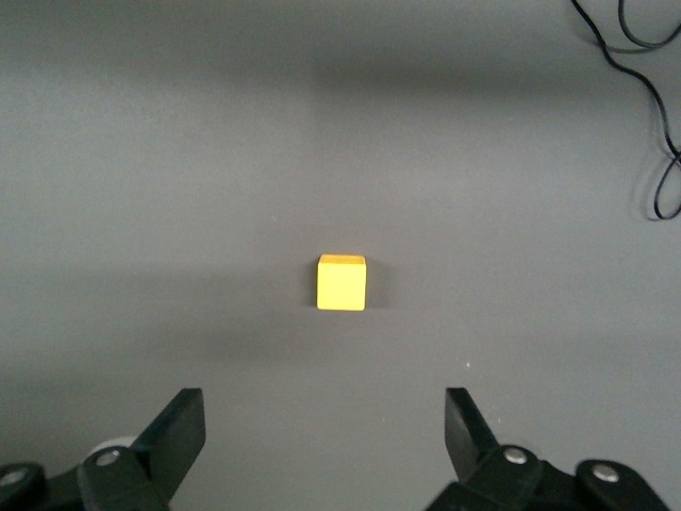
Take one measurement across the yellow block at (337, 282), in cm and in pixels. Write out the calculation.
True span ≈ 5.0 cm
Endpoints: (317, 282), (365, 282)
Apparent span = 365 - 317 = 48 px
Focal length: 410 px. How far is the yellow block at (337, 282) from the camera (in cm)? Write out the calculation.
Distance = focal length * true span / apparent span = 410 * 5.0 / 48 = 42.7 cm
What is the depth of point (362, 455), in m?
0.526
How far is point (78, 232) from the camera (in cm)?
47.2
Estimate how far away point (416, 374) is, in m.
0.506
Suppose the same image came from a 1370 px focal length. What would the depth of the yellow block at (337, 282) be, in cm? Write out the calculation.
Distance = focal length * true span / apparent span = 1370 * 5.0 / 48 = 142.7 cm
